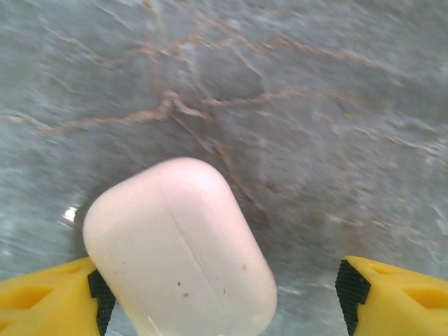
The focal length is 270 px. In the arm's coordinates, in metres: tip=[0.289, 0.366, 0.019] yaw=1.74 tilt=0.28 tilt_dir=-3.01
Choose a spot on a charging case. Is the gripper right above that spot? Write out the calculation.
Charging case: at (178, 245)
Spot straight below the gripper: (227, 268)
Error right in the picture ~ -0.013 m
Error up in the picture ~ 0.018 m
Picture right, in the arm's axes = (cos(yaw), sin(yaw)) = (cos(1.74), sin(1.74)) = (-0.168, 0.986)
Picture up, in the arm's axes = (-sin(yaw), cos(yaw)) = (-0.986, -0.168)
Move = error right * picture right + error up * picture up = -0.013 * (-0.168, 0.986) + 0.018 * (-0.986, -0.168) = (-0.016, -0.016) m
Goal = tip + move = (0.289, 0.366) + (-0.016, -0.016) = (0.273, 0.350) m
Length of the move = sqrt((-0.016)**2 + (-0.016)**2) = 0.023 m
Lined up (within 0.02 m)? 0.023 >= 0.02, so no
